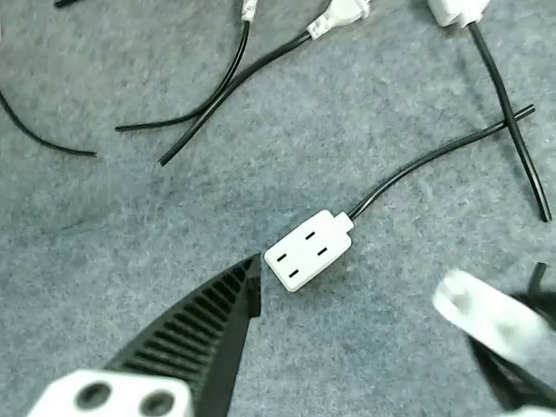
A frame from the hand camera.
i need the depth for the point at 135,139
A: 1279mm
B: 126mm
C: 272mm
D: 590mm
C
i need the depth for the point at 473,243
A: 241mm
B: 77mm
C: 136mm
A
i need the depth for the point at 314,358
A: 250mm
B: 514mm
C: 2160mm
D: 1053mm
A
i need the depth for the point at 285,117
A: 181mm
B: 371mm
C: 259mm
C
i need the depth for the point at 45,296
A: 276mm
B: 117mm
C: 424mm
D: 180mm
A
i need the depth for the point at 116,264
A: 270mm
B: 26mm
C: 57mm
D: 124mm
A
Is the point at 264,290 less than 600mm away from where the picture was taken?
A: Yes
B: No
A
